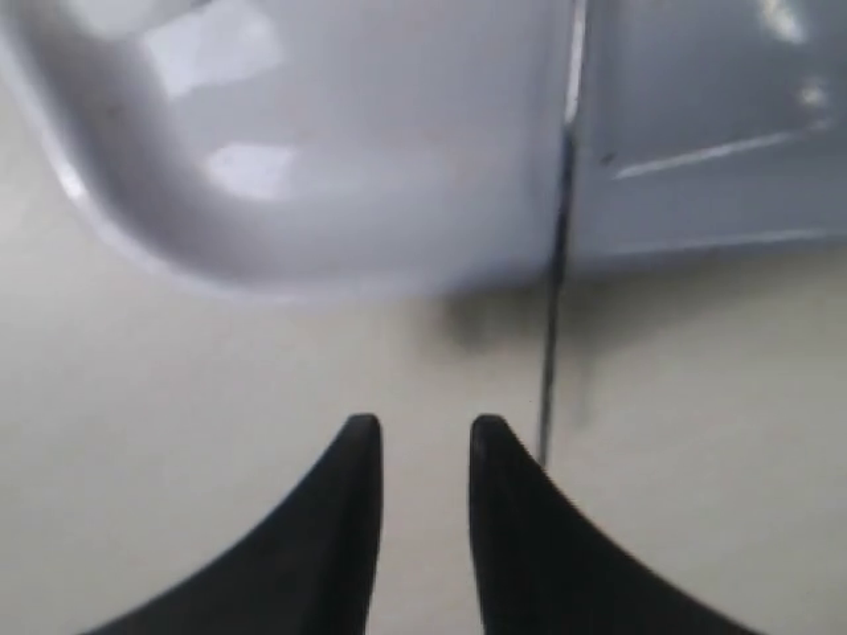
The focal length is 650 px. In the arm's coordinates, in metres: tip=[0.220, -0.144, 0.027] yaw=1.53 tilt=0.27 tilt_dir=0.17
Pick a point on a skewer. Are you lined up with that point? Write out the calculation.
Skewer: at (555, 265)
Where the gripper would land: (421, 356)
Offset right in the image ≈ 0.026 m
Offset up in the image ≈ 0.024 m
Image right, in the arm's axes = (cos(yaw), sin(yaw)) = (cos(1.53), sin(1.53)) = (0.041, 0.999)
Image up, in the arm's axes = (-sin(yaw), cos(yaw)) = (-0.999, 0.041)
Move = offset right * image right + offset up * image up = 0.026 * (0.041, 0.999) + 0.024 * (-0.999, 0.041) = (-0.023, 0.027) m
Goal = tip + move = (0.220, -0.144) + (-0.023, 0.027) = (0.197, -0.117) m
Length of the move = sqrt((-0.023)^2 + 0.027^2) = 0.035 m
Lined up (within 0.02 m)? 0.035 >= 0.02, so no
